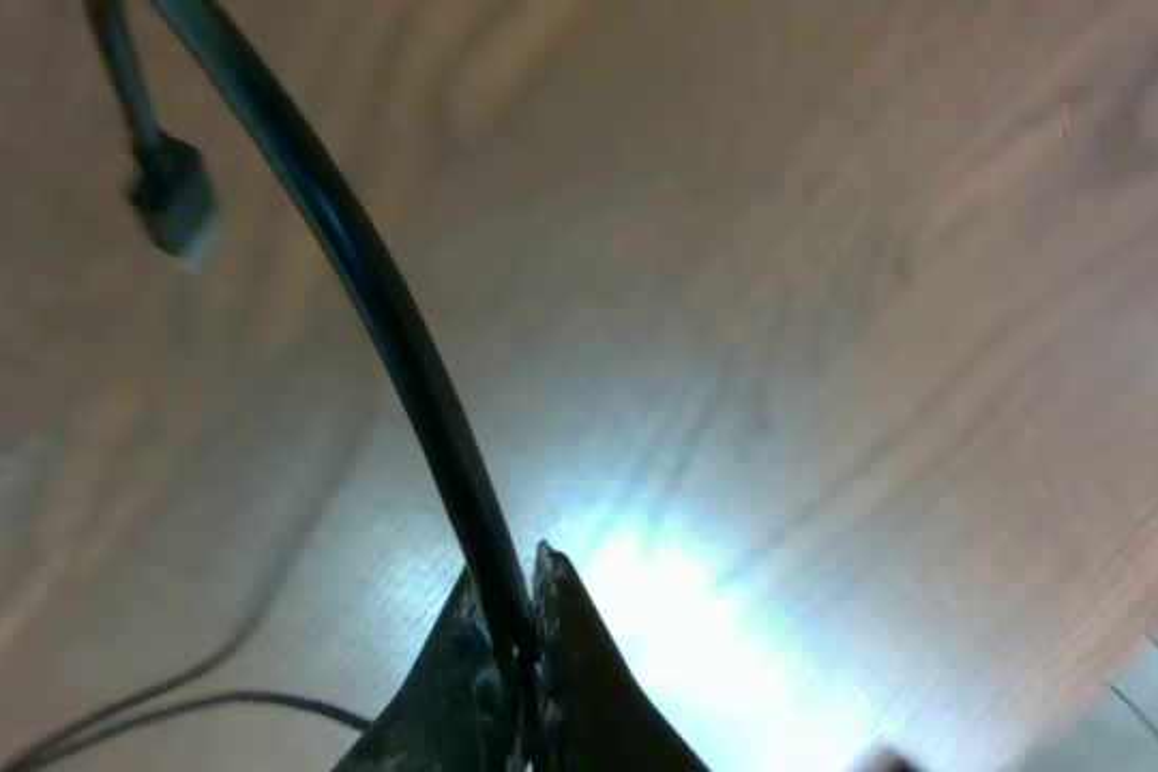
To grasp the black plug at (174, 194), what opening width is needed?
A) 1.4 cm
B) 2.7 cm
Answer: B
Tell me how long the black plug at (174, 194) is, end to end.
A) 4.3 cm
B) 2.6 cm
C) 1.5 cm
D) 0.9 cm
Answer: A
